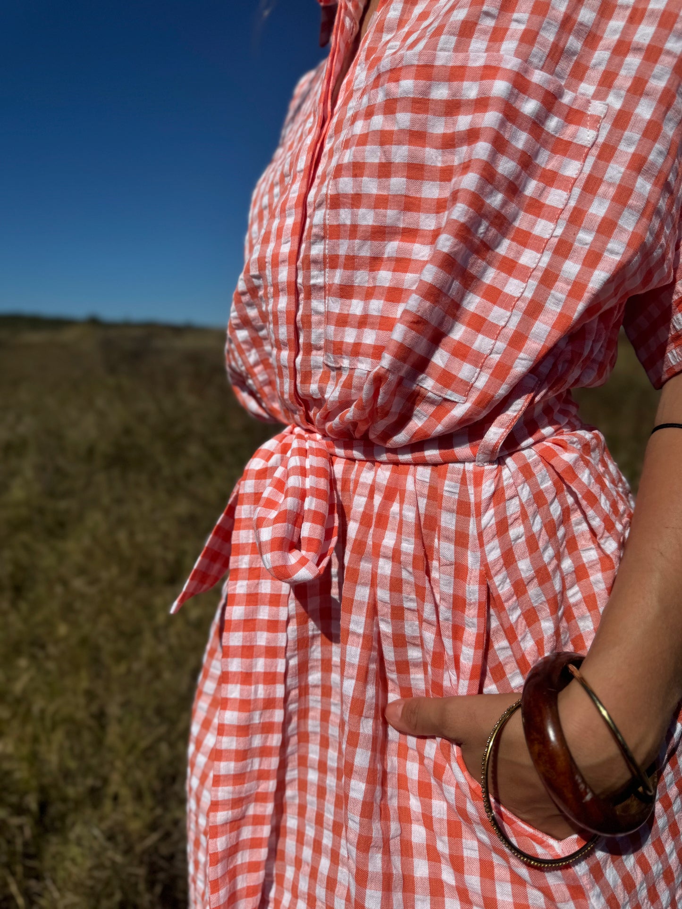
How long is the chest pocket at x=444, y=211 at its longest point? 18.0 centimetres
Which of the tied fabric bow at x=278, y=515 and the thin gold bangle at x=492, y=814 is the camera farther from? the tied fabric bow
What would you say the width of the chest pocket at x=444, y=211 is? 12.2 centimetres
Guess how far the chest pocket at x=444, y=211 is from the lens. 45.9 centimetres
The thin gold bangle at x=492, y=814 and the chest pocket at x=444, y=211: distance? 32.0 centimetres
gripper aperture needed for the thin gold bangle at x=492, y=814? 7.2 centimetres
